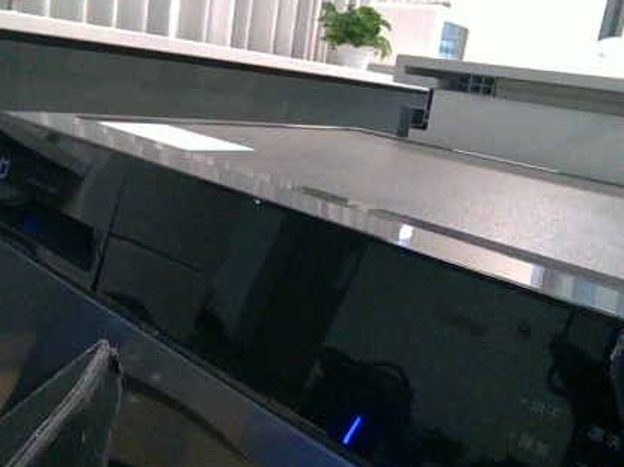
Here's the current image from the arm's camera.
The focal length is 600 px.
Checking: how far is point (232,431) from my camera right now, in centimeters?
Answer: Estimated at 33.5 centimeters.
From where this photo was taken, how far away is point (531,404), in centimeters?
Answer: Maybe 23.1 centimeters.
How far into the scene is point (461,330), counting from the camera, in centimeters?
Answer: Estimated at 24.7 centimeters.
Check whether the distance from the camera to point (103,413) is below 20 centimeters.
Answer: Yep.
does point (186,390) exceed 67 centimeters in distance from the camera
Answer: Nope.
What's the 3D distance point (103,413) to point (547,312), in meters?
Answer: That's roughly 0.181 meters.
